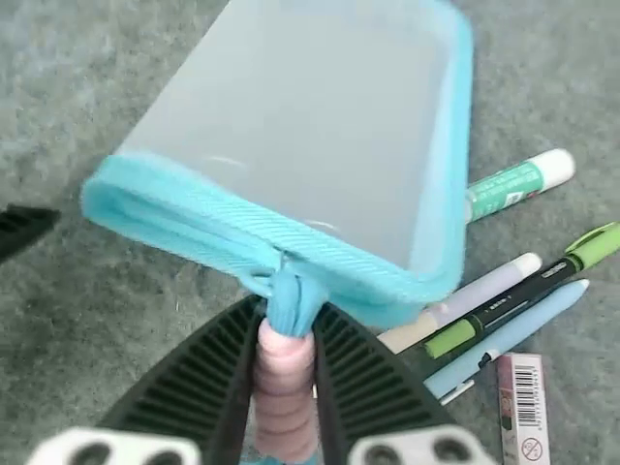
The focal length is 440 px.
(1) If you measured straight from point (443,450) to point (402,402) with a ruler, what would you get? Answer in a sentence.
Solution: It's about 1.4 centimetres.
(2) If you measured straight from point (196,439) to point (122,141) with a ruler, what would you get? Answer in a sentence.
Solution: It's about 19.2 centimetres.
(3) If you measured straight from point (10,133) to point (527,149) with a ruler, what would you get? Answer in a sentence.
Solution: It's about 28.7 centimetres.
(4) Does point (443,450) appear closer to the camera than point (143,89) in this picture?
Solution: Yes
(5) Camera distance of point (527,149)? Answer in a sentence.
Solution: I'd say 26.5 centimetres.
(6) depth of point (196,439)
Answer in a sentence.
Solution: Its depth is about 7.8 centimetres.
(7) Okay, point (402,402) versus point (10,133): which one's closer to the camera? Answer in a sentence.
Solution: Point (402,402) is closer to the camera.
